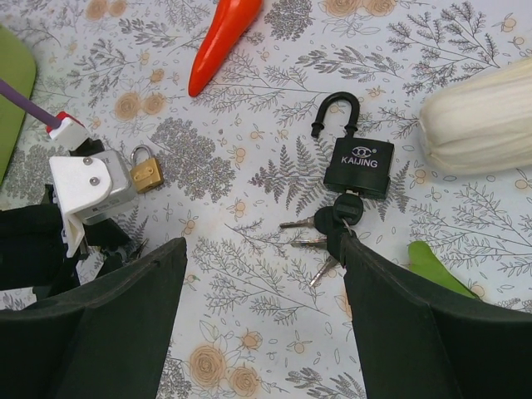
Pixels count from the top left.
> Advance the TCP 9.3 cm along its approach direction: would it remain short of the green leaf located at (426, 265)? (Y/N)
N
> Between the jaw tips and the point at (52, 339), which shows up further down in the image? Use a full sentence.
The point at (52, 339) is further down in the image.
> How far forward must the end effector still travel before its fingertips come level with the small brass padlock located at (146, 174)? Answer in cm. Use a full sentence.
Measured along the approach axis, the fingertips are short of the small brass padlock located at (146, 174) by 18.6 cm.
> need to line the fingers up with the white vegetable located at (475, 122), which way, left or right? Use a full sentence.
To center on the white vegetable located at (475, 122), the arm must translate right.
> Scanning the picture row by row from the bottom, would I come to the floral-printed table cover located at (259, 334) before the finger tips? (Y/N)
Y.
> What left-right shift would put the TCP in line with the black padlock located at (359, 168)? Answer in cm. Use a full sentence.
The lateral move that lines the hand up with the black padlock located at (359, 168) is 8.3 cm right.
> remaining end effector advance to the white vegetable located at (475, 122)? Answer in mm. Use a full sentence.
Depth-wise, along the approach, the white vegetable located at (475, 122) lies in front of the fingers by 107 mm.
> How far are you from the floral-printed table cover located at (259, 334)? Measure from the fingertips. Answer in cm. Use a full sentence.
The distance separating the floral-printed table cover located at (259, 334) from the fingertips is 19.9 cm.
